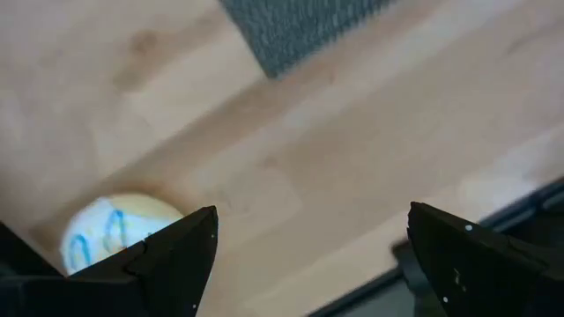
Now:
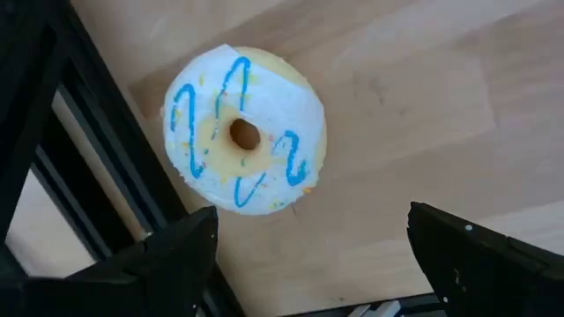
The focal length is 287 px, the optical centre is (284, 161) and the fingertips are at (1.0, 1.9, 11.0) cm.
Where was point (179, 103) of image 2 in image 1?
[75, 248]
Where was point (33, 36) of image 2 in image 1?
out of view
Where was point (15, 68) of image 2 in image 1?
out of view
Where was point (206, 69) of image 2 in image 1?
[90, 223]
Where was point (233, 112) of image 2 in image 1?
[119, 248]
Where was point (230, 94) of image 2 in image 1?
[113, 236]
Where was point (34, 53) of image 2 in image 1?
out of view
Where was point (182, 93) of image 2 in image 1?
[76, 241]
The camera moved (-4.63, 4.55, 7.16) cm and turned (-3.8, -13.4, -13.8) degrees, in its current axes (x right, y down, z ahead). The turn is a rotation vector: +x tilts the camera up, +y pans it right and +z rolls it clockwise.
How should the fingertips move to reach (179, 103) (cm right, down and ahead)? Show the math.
In image 1: (75, 248)
Lens distortion: small
Corrected for the turn = (75, 248) rotated by (3.8, 13.4, 13.8) degrees = (155, 181)
Disparity in y = 181 - 103 = 78 px
Pixels from centre = 181 - 161 = 20 px
Depth = (focal length * move down - pixels from centre * move ahead) / disparity = (287 * 4.55 - 20 * 7.16) / 78 = (1305.85 - 143.2) / 78 = 1162.65 / 78 = 14.9 cm
Right of the camera = (x - centre x) * depth / focal length = (179 - 284) * 14.9 / 287 = -5.5 cm
Down from the camera = (y - centre y) * depth / focal length = (103 - 161) * 14.9 / 287 = -3.0 cm
From the fingertips = (right, down, depth) - fingertips = (-5.5, -3.0, 14.9) - (1.0, 1.9, 11.0) = (-6.5, -4.9, 3.9) cm
Between the fingers? no
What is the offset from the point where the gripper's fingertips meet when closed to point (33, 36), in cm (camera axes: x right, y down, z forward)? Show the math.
In image 1: out of view, so can't triangulate
Estimated depth: about 14.4 cm
Right of the camera: about -12.8 cm
Down from the camera: about -6.4 cm
From the fingertips = (right, down, depth) - fingertips = (-12.8, -6.4, 14.4) - (1.0, 1.9, 11.0) = (-13.8, -8.3, 3.4) cm
Between the fingers? no
